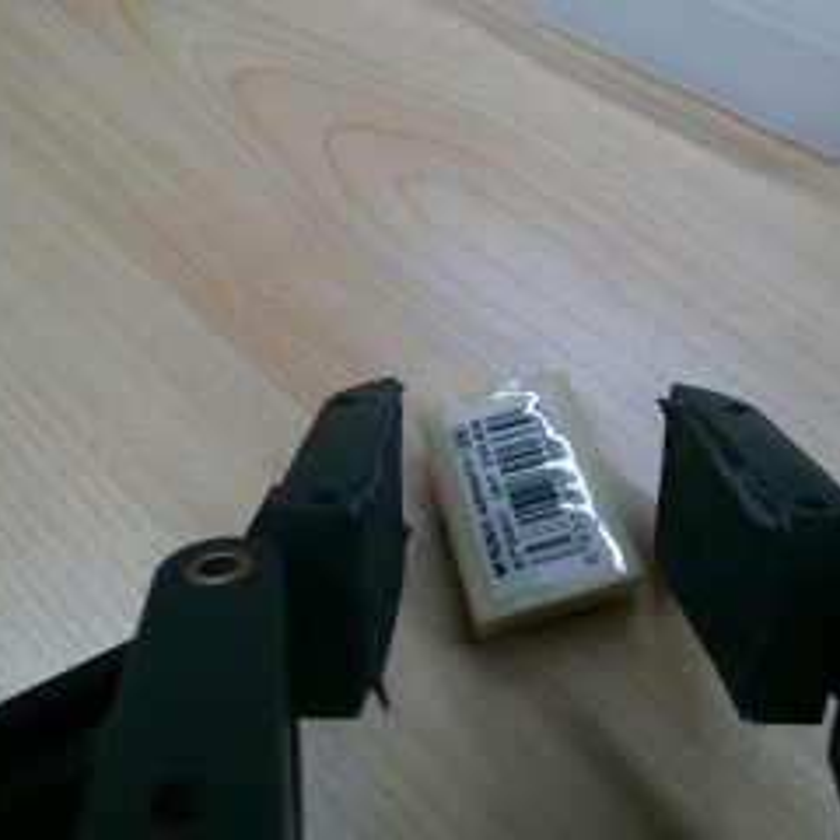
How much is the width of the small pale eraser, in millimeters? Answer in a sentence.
The small pale eraser has a width of 22 millimetres.
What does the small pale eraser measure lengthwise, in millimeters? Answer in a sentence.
Judging from the image, the small pale eraser is about 34 millimetres long.
